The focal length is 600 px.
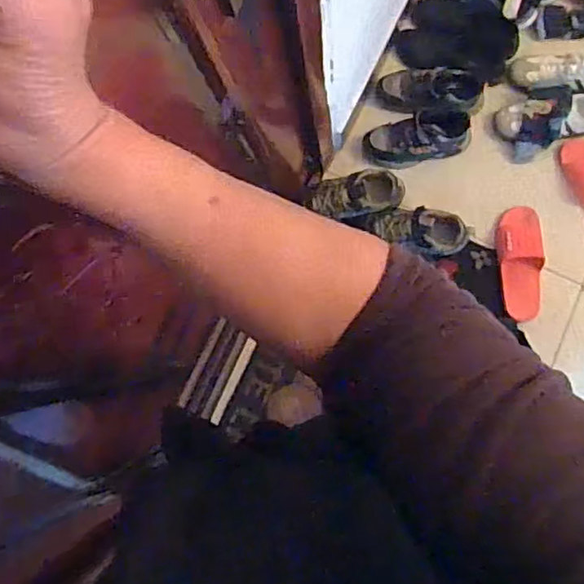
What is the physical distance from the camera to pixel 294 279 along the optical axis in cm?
30.1

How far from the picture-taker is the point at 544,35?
47.46 inches

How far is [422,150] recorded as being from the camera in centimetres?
118.8

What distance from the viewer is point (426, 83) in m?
1.163

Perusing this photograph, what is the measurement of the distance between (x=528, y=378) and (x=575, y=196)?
1.108m

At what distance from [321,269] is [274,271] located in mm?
24

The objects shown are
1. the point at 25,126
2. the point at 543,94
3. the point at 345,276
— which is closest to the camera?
the point at 25,126

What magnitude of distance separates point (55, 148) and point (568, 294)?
1186 millimetres

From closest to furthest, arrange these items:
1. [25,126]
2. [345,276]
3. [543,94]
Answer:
[25,126] < [345,276] < [543,94]

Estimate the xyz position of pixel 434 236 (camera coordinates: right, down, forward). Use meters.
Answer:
(0.286, -0.111, 1.185)

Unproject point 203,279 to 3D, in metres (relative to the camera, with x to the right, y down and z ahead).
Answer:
(-0.042, -0.007, 0.299)

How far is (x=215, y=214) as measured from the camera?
0.958 ft

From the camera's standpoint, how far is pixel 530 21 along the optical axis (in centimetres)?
120.7

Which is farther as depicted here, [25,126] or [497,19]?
[497,19]

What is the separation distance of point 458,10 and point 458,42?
6.8 cm

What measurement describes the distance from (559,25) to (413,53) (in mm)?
325

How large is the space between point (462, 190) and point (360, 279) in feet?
3.389

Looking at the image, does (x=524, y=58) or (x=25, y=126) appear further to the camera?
(x=524, y=58)

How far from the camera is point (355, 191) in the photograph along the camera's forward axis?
119.1 cm

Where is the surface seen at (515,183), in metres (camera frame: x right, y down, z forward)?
(0.477, -0.229, 1.237)

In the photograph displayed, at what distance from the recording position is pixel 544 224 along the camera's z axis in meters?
1.227

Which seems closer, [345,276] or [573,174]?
[345,276]

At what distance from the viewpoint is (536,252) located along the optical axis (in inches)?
47.97
